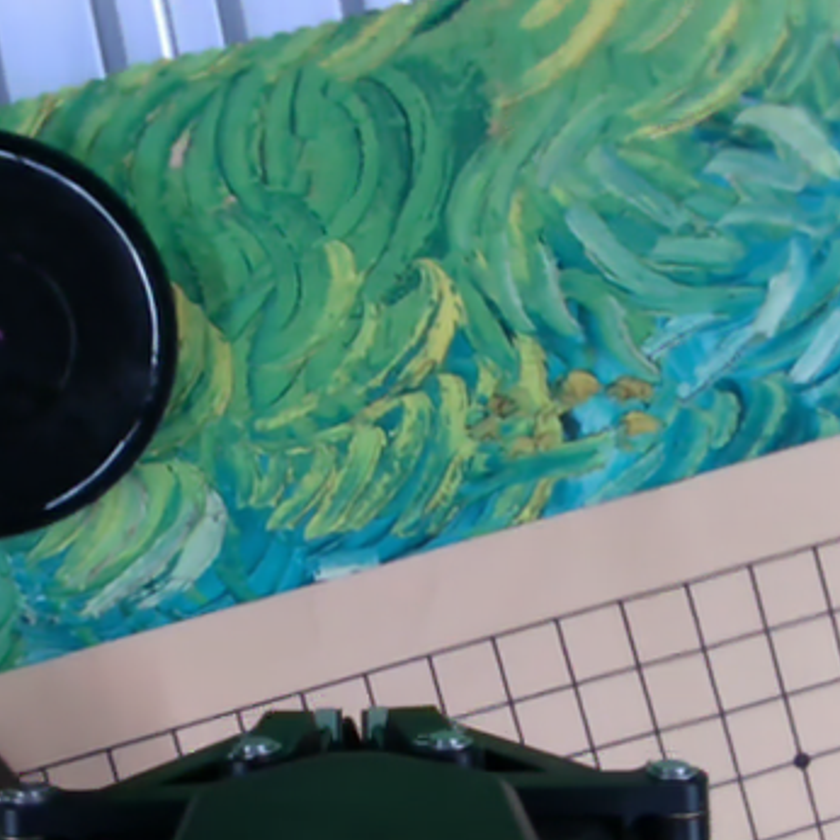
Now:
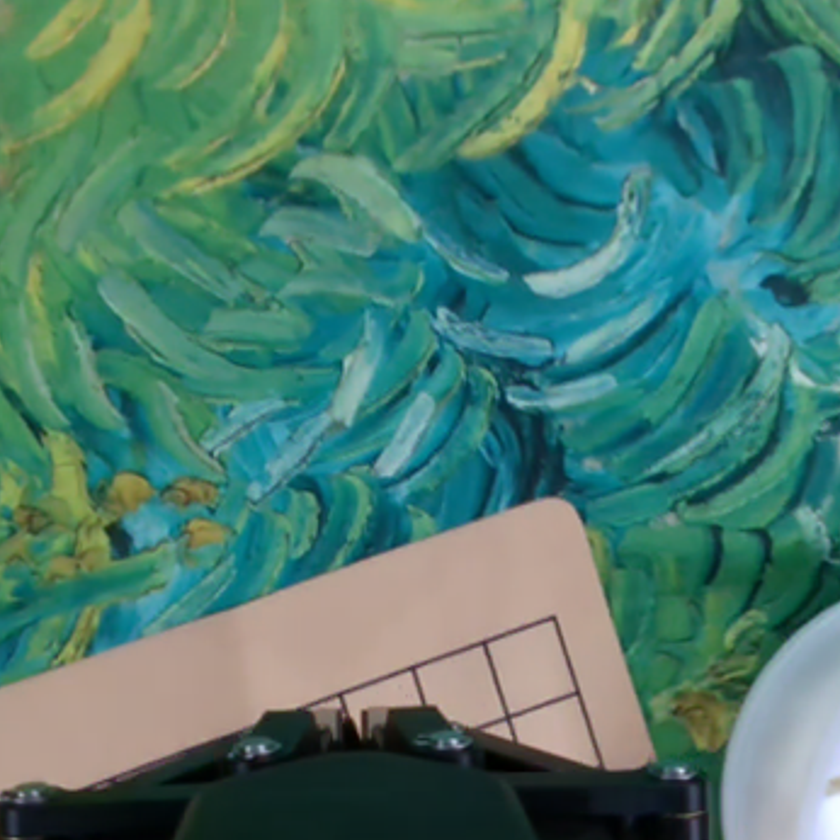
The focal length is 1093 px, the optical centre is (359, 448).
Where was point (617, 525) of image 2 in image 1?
out of view
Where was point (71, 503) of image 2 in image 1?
[533, 394]
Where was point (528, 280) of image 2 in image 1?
out of view
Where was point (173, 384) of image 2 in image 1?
[622, 299]
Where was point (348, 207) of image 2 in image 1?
[781, 150]
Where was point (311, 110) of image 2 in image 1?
[755, 67]
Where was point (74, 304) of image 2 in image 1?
[545, 231]
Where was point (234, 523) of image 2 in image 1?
[664, 416]
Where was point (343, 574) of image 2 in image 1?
[757, 464]
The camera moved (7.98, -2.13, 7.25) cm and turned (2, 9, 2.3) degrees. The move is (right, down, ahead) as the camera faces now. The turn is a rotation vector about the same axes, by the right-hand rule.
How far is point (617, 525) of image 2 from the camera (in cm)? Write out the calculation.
Match in image 1: out of view, so can't triangulate
Depth by eye ~ 33.1 cm
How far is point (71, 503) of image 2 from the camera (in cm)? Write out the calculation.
Match in image 1: (533, 394)
Lens distortion: small
Without the rotation = (533, 394) rotated by (-2, -9, -2.3) degrees = (358, 429)
Disparity in x = 358 - 71 = 287 px
Pixels from centre = 358 - 359 = -1 px
Depth = (focal length * move right - pixels from centre * move ahead) / disparity = (1093 * 7.98 - (-1) * 7.25) / 287 = (8722.14 - (-7.25)) / 287 = 8729.39 / 287 = 30.4 cm
